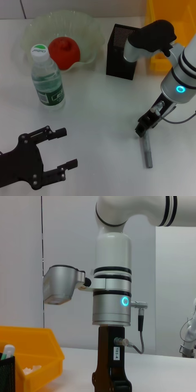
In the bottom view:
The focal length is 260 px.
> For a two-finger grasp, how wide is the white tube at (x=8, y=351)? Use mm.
16
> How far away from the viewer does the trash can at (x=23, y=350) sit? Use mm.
591
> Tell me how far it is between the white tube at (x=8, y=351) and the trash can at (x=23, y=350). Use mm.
212
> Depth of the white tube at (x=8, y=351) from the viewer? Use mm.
386
